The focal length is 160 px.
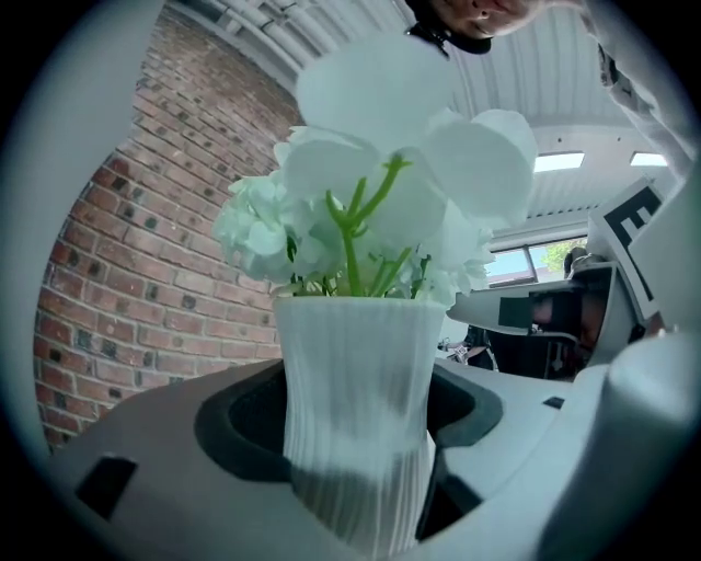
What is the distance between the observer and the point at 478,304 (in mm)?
112

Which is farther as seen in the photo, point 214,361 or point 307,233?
point 214,361

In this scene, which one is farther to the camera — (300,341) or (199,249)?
(199,249)

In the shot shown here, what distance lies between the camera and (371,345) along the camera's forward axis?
0.06 m

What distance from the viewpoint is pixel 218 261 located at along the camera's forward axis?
1.453 feet

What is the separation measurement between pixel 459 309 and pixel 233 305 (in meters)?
0.59

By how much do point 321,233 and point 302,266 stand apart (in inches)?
0.71

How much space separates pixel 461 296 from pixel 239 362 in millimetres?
622

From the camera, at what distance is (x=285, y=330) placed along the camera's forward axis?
0.223 ft

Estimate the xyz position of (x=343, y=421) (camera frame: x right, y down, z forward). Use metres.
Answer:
(-0.004, 0.065, 0.061)

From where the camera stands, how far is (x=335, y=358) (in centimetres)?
6.1

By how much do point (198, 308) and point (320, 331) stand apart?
54.2 cm

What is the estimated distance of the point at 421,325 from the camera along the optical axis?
6.3 centimetres

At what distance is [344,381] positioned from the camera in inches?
2.41

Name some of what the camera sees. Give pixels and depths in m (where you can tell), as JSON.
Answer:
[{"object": "white ribbed vase", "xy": [356, 415], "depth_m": 0.061}, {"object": "blooms", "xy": [372, 185]}]

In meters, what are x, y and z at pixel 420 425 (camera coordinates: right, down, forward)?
(0.034, 0.075, 0.064)

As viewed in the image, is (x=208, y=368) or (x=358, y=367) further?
(x=208, y=368)

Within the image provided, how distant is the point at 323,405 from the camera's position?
0.205 feet
